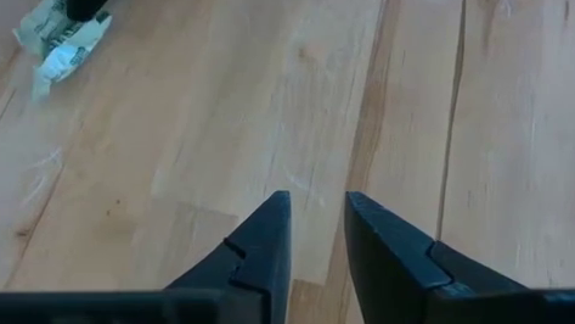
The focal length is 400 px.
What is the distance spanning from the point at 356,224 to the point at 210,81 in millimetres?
128

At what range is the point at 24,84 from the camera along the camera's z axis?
0.649ft

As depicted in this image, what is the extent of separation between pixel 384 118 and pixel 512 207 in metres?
0.070

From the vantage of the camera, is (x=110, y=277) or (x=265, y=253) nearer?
(x=265, y=253)

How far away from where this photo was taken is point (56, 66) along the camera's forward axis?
0.618ft

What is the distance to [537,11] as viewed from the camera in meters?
0.209

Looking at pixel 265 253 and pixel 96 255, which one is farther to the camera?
pixel 96 255

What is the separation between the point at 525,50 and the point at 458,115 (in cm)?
5.4

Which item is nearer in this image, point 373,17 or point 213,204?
point 213,204

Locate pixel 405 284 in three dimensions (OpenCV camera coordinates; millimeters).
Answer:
(21, 21, 71)

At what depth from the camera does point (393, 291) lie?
0.076 meters

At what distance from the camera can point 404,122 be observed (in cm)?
19.1

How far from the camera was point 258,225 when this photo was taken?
0.276ft

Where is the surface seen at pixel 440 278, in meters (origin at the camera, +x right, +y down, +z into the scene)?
(0.025, 0.019, 0.064)

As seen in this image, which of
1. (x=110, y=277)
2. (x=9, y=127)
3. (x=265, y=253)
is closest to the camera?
(x=265, y=253)

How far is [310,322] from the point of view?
0.165 metres

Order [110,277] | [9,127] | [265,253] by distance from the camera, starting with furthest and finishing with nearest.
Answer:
1. [9,127]
2. [110,277]
3. [265,253]

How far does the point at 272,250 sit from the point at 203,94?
0.138 m

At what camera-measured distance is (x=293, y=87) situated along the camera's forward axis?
0.645ft

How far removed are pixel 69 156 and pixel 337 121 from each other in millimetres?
128

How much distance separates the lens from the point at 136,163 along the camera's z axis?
7.30 inches

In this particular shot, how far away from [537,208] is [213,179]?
0.148 m

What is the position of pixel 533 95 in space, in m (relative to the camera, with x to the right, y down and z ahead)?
(0.122, -0.033, 0.195)
